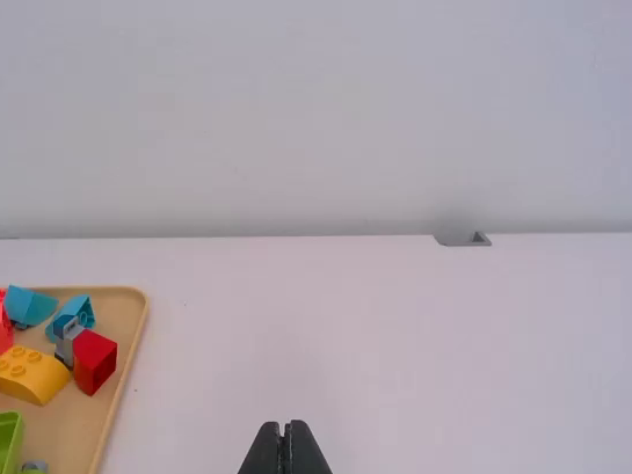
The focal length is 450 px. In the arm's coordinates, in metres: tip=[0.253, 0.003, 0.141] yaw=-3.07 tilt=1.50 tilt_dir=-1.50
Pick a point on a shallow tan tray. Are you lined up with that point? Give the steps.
Shallow tan tray: at (65, 435)
Where the gripper would land if lowered straight down: below the picture
Gap right in the picture ~ -0.149 m
Gap up in the picture ~ 0.154 m
Picture right, in the arm's axes = (cos(yaw), sin(yaw)) = (cos(-3.07), sin(-3.07)) = (-0.997, -0.072)
Picture up, in the arm's axes = (-sin(yaw), cos(yaw)) = (0.072, -0.997)
Move = gap right * picture right + gap up * picture up = -0.149 * (-0.997, -0.072) + 0.154 * (0.072, -0.997) = (0.160, -0.143) m
Target = tip + move = (0.253, 0.003) + (0.160, -0.143) = (0.413, -0.140) m
Length of the move = sqrt(0.160**2 + (-0.143)**2) = 0.215 m
Lined up (within 0.02 m)? 0.215 >= 0.02, so no
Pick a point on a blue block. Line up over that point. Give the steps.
Blue block: at (29, 307)
Where the gripper would land if lowered straight down: below the picture
Gap right in the picture ~ -0.223 m
Gap up in the picture ~ 0.274 m
Picture right, in the arm's axes = (cos(yaw), sin(yaw)) = (cos(-3.07), sin(-3.07)) = (-0.997, -0.072)
Picture up, in the arm's axes = (-sin(yaw), cos(yaw)) = (0.072, -0.997)
Move = gap right * picture right + gap up * picture up = -0.223 * (-0.997, -0.072) + 0.274 * (0.072, -0.997) = (0.242, -0.257) m
Target = tip + move = (0.253, 0.003) + (0.242, -0.257) = (0.495, -0.254) m
Length of the move = sqrt(0.242**2 + (-0.257)**2) = 0.353 m
Lined up before moving (within 0.02 m)? 0.353 >= 0.02, so no
